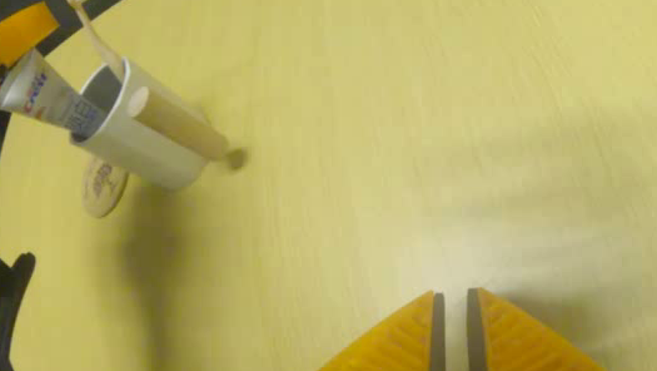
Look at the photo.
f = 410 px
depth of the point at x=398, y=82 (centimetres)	26.8
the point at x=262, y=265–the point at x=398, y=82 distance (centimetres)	16.5
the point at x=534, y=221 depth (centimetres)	19.6
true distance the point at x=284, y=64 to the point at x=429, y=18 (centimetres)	12.2
